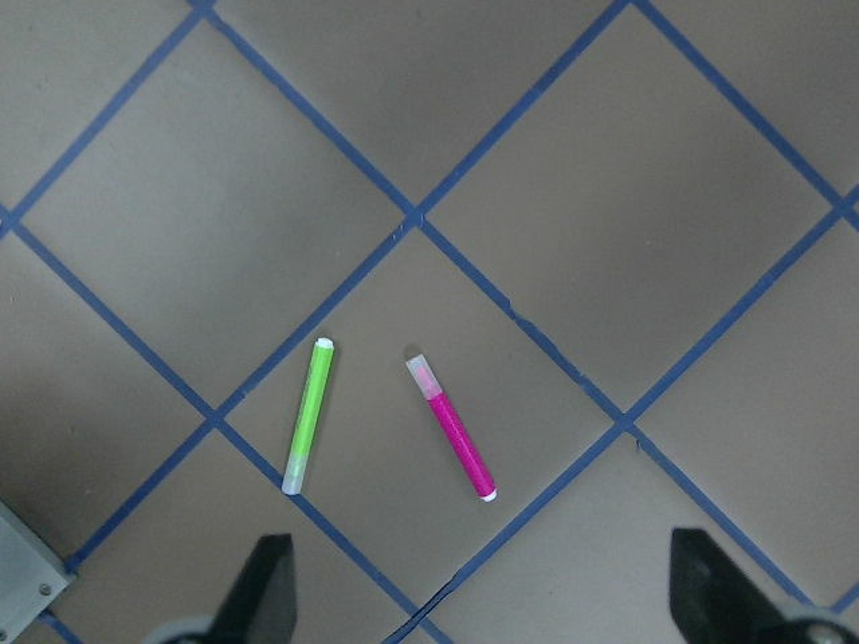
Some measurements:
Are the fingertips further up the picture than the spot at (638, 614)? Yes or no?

Yes.

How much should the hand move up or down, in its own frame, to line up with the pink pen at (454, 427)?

2.6 inches down.

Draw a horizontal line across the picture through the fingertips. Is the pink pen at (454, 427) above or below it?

Above.

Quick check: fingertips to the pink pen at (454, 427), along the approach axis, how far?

13.5 inches.

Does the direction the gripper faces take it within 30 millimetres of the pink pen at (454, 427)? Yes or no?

No.

